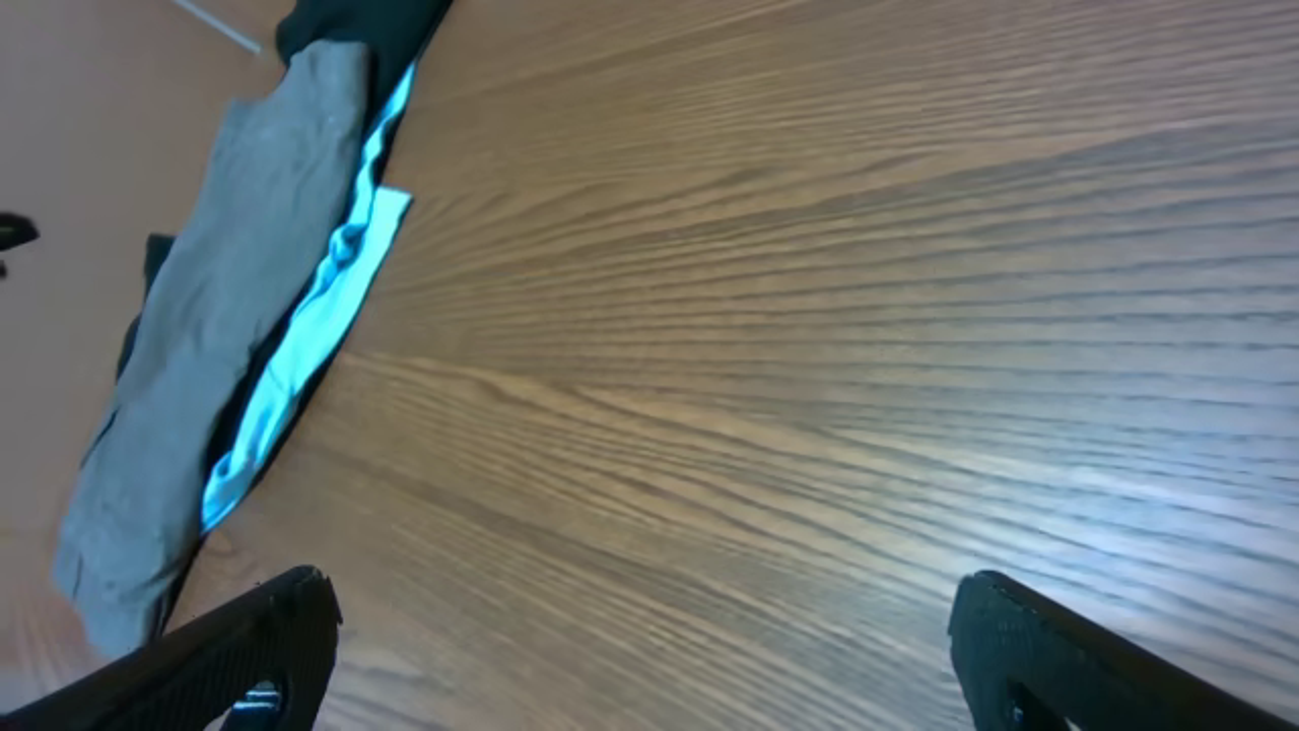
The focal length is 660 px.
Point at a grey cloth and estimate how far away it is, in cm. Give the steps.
Pixel: (287, 153)
Opposite edges: (84, 624), (336, 43)
Apparent size = sqrt((336 - 84)**2 + (624 - 43)**2) = 633 px
Physical size ~ 53.6 cm
Distance = focal length * physical size / apparent size = 660 * 53.6 / 633 = 55.9 cm
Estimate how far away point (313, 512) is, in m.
0.446
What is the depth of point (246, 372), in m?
0.512
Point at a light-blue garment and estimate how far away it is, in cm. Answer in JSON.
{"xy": [327, 311], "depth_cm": 50.3}
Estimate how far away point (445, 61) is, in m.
0.542
